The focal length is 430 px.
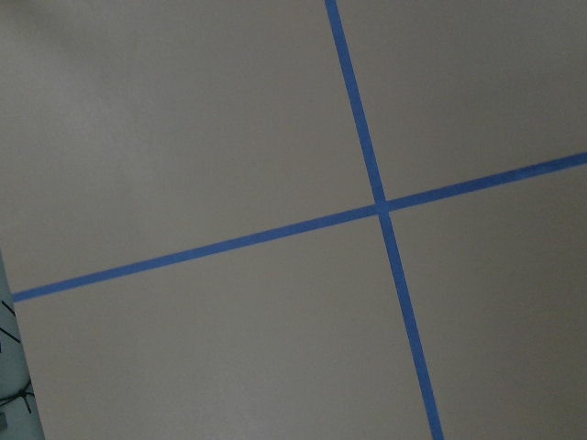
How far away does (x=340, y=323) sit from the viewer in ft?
1.291

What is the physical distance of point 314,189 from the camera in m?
0.395

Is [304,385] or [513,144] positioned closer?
[513,144]

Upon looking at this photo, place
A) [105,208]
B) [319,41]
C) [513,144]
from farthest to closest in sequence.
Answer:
1. [105,208]
2. [319,41]
3. [513,144]

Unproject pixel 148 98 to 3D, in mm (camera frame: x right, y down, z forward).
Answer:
(-144, -122, 421)

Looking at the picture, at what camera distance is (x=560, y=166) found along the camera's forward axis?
1.178 feet

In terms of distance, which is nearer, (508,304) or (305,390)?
(508,304)

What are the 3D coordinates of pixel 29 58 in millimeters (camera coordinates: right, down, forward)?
(-276, -172, 443)

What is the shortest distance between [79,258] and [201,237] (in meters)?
0.134

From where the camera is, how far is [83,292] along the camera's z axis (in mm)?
437

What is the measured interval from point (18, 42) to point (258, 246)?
0.334 m

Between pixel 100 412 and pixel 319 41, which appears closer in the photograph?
pixel 319 41

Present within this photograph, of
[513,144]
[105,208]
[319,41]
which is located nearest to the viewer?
[513,144]

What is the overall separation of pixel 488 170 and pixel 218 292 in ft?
0.885

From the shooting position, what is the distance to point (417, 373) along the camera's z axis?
38.3 centimetres

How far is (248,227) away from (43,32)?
0.976ft

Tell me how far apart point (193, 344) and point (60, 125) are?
0.857 ft

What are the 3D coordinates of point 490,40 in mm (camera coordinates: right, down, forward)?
(169, -157, 367)

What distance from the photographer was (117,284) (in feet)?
1.411

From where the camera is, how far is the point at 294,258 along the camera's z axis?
1.310ft

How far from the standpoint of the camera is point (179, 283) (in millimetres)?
419

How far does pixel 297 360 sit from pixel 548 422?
223mm

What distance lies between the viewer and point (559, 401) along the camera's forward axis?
364 mm
